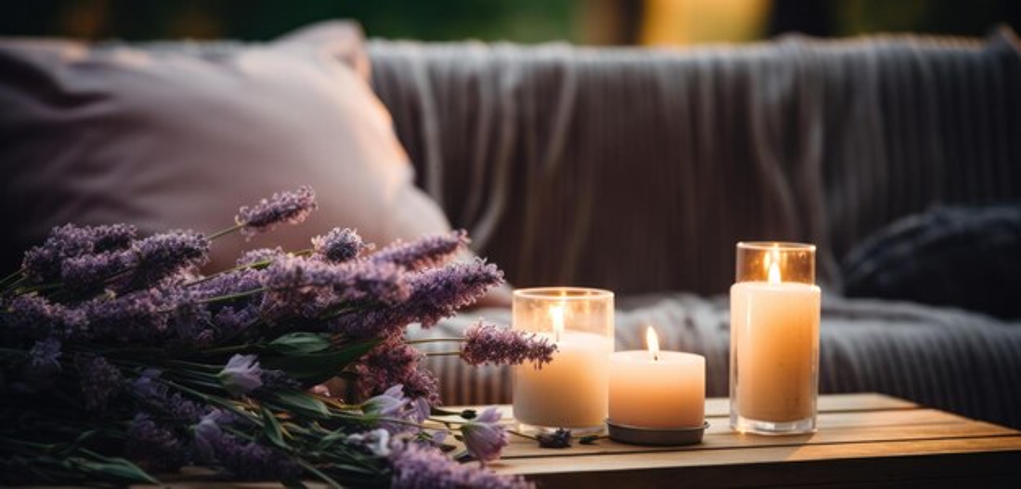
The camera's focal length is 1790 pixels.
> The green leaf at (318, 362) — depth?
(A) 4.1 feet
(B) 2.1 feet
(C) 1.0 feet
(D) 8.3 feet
(A)
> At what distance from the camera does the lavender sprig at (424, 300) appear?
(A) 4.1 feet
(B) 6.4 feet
(A)
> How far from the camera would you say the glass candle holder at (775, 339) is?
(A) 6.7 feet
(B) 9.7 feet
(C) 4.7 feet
(C)
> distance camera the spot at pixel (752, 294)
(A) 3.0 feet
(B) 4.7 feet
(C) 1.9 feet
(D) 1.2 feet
(B)
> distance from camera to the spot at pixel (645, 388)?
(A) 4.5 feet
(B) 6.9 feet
(A)
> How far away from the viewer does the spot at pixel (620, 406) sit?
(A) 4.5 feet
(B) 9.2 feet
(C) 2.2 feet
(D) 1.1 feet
(A)
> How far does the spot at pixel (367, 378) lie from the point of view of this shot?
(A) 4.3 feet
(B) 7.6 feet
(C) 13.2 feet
(A)
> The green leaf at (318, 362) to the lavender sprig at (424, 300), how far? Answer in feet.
0.3 feet
